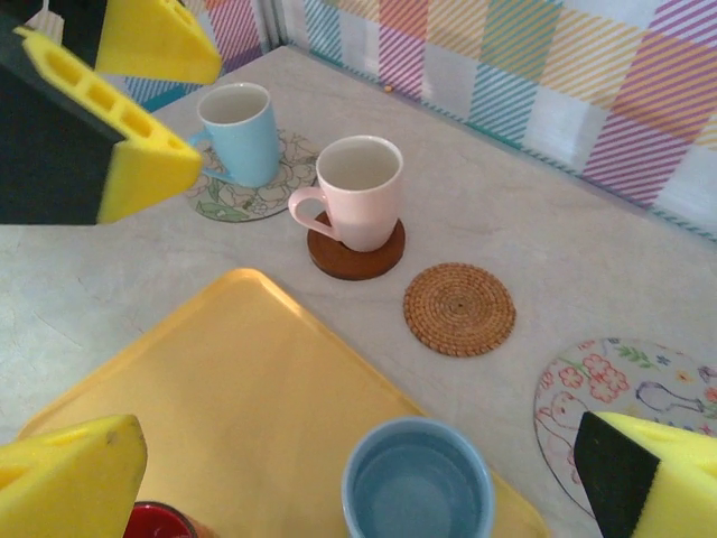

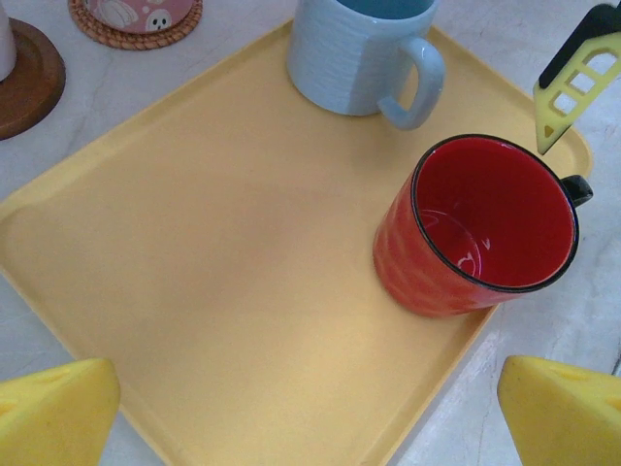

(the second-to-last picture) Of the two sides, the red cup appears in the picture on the left.
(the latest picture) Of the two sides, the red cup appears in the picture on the right.
